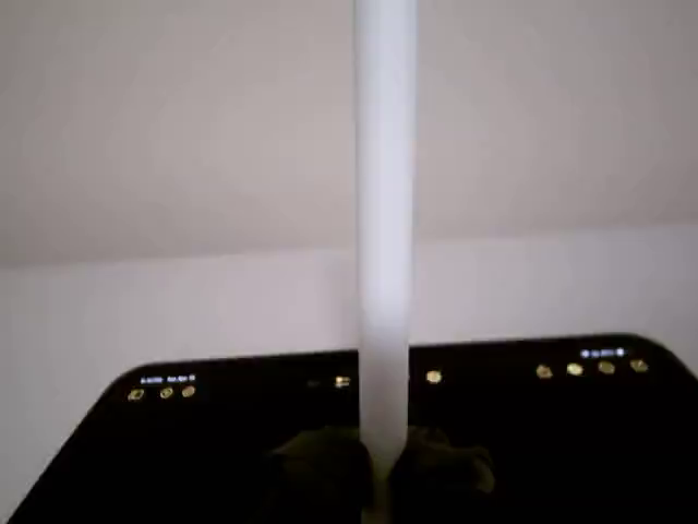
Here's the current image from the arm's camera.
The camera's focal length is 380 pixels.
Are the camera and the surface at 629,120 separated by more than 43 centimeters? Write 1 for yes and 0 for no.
0
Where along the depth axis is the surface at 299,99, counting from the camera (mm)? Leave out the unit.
241
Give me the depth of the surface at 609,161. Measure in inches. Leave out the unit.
9.5
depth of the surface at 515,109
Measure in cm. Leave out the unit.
23.4
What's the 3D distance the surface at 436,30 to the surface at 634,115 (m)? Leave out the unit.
0.132
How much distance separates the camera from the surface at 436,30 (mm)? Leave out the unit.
223
